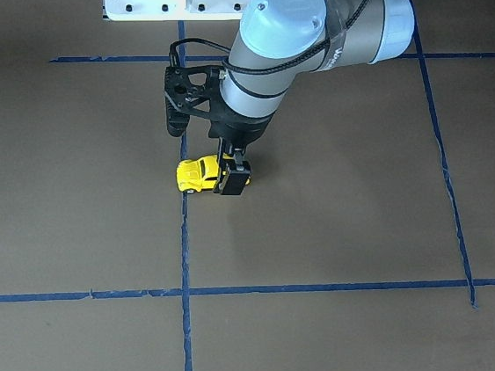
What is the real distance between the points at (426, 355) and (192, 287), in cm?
32.7
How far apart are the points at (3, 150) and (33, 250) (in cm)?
17.4
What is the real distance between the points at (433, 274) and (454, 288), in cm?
3.5
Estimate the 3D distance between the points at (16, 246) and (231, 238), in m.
0.303
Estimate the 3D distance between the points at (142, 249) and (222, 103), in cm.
26.2
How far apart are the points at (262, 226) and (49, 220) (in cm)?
30.7
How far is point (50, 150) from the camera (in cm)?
91.8
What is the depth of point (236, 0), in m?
1.029
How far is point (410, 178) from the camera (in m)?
0.922
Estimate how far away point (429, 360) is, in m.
0.811
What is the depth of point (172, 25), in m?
1.020
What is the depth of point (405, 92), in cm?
98.7
